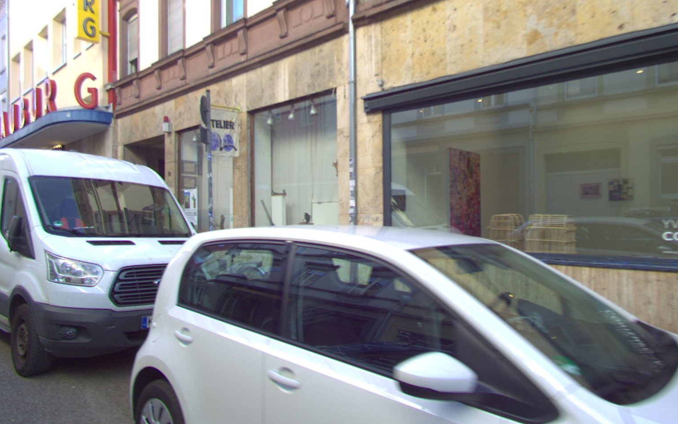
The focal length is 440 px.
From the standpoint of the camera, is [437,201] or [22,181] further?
[437,201]

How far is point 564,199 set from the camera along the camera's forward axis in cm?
988

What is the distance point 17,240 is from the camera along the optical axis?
441 centimetres

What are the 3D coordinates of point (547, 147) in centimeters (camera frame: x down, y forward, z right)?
(-144, 1011, 476)

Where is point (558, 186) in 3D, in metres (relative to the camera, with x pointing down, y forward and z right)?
(-0.56, 9.95, 4.92)

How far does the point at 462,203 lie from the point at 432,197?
42.9 inches

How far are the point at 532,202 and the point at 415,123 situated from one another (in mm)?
4428

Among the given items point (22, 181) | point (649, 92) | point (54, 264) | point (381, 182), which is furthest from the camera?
point (649, 92)

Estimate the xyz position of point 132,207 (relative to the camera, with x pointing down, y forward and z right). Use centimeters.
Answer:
(-6, 651, -303)

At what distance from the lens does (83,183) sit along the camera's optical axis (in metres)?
5.32

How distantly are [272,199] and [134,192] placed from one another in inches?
139

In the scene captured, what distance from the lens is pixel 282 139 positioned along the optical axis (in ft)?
30.9

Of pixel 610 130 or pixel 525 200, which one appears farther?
pixel 525 200

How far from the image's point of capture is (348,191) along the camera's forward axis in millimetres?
7166

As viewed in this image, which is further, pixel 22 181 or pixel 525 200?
pixel 525 200

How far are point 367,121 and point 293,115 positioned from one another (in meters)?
2.01

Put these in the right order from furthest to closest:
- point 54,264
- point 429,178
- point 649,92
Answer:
point 649,92 → point 429,178 → point 54,264

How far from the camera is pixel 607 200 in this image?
30.6ft

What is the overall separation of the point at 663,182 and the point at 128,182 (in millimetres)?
9521

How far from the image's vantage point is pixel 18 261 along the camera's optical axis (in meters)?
4.41

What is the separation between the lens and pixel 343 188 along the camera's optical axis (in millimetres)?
8117

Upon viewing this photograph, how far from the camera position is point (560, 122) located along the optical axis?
9.91 metres

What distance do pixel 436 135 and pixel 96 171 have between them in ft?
18.3
